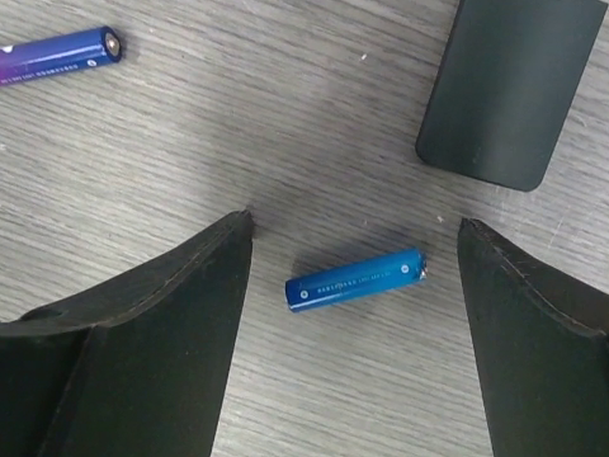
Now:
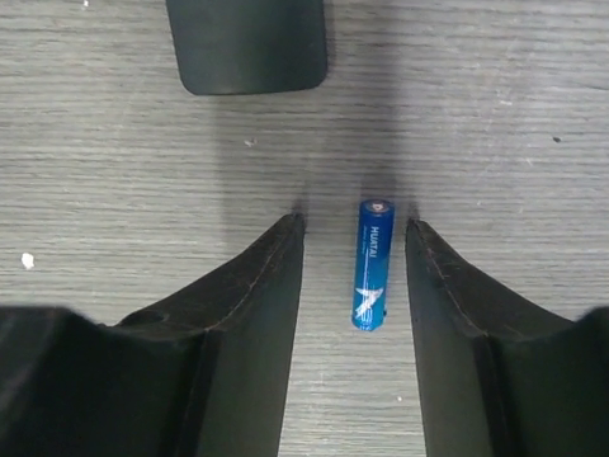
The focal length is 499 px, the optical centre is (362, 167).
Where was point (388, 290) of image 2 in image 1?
hidden
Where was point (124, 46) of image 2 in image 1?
[377, 101]
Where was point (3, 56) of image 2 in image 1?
[268, 73]
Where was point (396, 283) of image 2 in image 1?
hidden
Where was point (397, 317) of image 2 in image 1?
hidden
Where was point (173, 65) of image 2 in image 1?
[410, 131]
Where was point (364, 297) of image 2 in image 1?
hidden
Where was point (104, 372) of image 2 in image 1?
on the gripper
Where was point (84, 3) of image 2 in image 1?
[363, 56]
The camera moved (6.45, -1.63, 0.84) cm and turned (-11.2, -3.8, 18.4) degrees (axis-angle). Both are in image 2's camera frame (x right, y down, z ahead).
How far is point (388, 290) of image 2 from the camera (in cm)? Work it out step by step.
Match in image 1: hidden, so can't triangulate
Depth ≈ 16.2 cm
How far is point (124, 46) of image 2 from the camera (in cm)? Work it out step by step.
Match in image 1: (377, 101)
Lens distortion: small
Corrected for the turn = (377, 101) rotated by (11.2, 3.8, -18.4) degrees = (372, -8)
Shift in x = 372 − 124 = 248 px
Pixels from centre = 372 − 362 = 10 px
Depth = (focal length × move right − pixels from centre × move ahead) ÷ shift = (499 × 6.45 − 10 × 0.84) ÷ 248 = (3218.55 − 8.4) ÷ 248 = 3210.15 ÷ 248 = 12.9 cm
